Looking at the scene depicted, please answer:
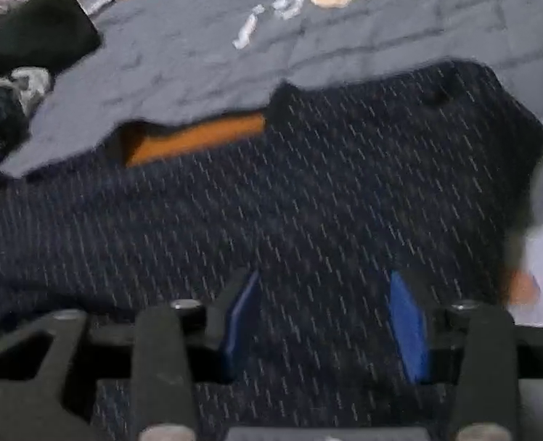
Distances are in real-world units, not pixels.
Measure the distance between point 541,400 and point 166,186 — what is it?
0.805 ft

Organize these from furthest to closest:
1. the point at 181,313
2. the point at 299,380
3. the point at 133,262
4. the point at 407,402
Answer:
the point at 133,262 > the point at 299,380 > the point at 407,402 > the point at 181,313

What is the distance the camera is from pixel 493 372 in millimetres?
72

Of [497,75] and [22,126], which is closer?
[497,75]

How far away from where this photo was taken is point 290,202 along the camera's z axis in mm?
276

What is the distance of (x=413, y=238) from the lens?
225 millimetres

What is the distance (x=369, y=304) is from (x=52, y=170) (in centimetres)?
35.0

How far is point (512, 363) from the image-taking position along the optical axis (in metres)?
0.07

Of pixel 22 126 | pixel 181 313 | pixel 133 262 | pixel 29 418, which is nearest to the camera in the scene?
pixel 29 418

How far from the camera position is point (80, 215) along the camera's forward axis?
1.197 ft

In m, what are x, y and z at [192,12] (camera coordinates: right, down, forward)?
(-0.106, -0.266, 0.659)

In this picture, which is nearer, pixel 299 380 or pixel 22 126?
pixel 299 380

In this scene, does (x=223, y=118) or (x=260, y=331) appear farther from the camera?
(x=223, y=118)

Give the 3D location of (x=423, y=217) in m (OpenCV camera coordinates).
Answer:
(0.067, -0.001, 0.231)

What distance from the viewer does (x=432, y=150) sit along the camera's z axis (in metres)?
0.25

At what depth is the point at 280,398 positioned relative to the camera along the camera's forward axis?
0.22 metres

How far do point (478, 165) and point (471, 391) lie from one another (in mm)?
182

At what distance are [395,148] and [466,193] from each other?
5.1 centimetres

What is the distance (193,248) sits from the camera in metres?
0.28

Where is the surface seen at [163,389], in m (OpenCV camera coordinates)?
(-0.015, 0.024, 0.073)

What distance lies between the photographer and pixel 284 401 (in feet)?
0.71

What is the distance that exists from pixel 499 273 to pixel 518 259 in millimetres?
18

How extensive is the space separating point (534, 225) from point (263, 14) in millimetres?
409
